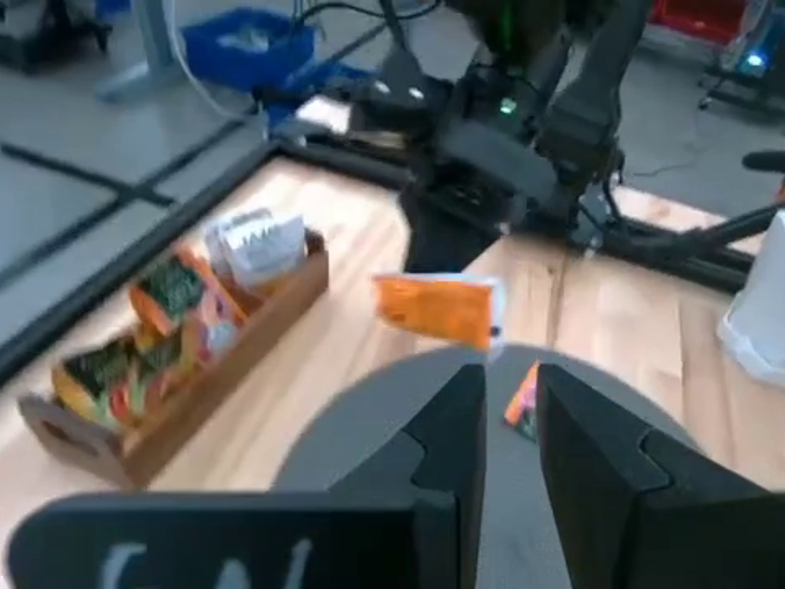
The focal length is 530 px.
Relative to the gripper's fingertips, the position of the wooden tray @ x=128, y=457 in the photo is lower.
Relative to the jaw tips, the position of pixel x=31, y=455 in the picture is lower.
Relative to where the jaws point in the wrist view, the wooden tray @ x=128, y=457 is 6.0 inches down.
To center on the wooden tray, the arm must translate left.
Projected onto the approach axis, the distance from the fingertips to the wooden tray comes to 7.1 inches.
